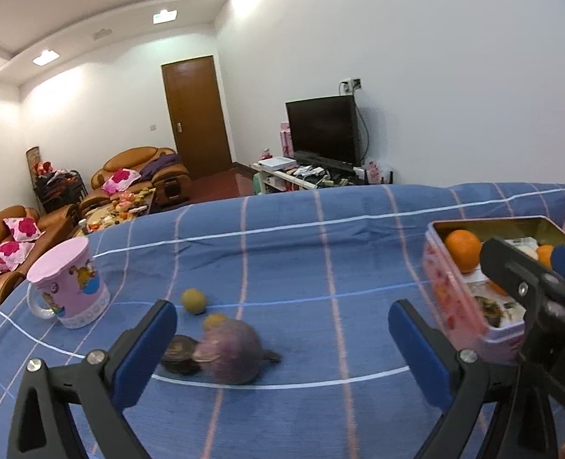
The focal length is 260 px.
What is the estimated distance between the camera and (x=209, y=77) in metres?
3.637

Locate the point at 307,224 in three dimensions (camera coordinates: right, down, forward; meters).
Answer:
(0.028, -0.006, 0.288)

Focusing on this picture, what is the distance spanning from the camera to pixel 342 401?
0.458 ft

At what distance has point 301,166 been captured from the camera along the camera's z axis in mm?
1986

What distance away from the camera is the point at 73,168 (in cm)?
301.3

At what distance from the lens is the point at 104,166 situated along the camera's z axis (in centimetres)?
304.2

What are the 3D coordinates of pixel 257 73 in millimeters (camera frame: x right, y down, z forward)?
(-287, -1806, 2575)

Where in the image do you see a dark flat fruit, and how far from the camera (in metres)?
[180, 360], 0.164 metres

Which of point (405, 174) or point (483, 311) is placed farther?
point (405, 174)

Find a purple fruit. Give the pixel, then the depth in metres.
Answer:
(230, 351), 0.147 metres

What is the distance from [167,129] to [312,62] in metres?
2.874

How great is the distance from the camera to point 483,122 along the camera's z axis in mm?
795

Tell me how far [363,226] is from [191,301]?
19.8cm

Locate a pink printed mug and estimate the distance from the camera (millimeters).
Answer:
(69, 284), 207 millimeters

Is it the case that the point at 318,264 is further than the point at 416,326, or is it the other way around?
the point at 318,264

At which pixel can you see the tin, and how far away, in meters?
(452,282), 0.170 meters

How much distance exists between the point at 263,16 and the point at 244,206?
277.3 cm

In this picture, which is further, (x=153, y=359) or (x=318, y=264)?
(x=318, y=264)

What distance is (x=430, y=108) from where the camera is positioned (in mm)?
1024

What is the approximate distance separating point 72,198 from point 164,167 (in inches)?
60.55

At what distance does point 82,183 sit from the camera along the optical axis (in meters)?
3.055
